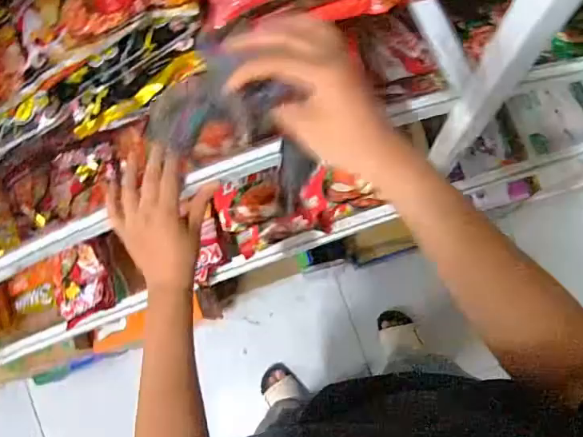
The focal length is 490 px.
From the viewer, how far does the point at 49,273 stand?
773 mm

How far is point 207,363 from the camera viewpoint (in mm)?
1264

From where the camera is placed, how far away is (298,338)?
123.5 centimetres

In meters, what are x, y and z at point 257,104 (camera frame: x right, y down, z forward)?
(-0.022, -0.072, 0.304)

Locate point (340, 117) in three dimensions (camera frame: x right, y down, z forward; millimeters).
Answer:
(30, -63, 302)

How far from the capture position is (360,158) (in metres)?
0.309

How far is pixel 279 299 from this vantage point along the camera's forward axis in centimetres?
125.2

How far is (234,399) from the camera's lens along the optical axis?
1237mm

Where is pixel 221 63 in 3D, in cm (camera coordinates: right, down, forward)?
(-4.5, -9.7, 29.6)

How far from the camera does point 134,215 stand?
0.423 metres

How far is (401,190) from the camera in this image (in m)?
0.306

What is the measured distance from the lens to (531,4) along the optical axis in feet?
0.849
